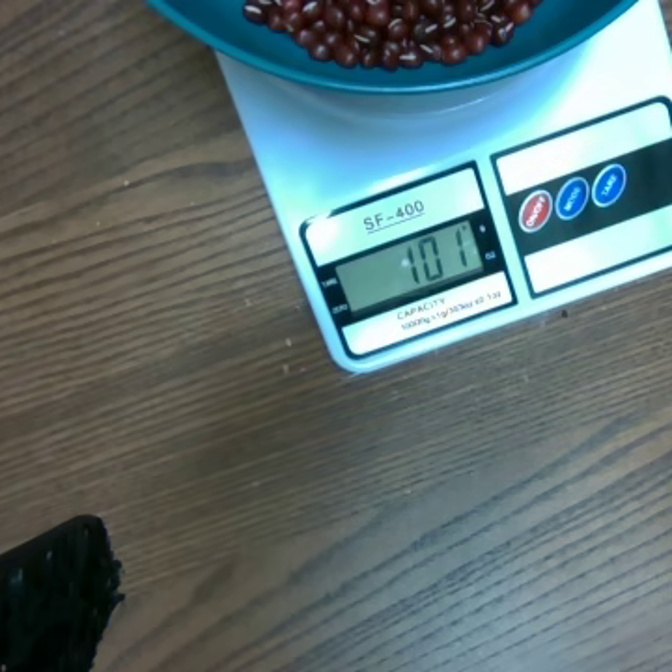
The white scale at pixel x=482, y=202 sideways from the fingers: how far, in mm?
Just about 26 mm right.

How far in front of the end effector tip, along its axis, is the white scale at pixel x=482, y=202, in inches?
Around 5.9 in to go.

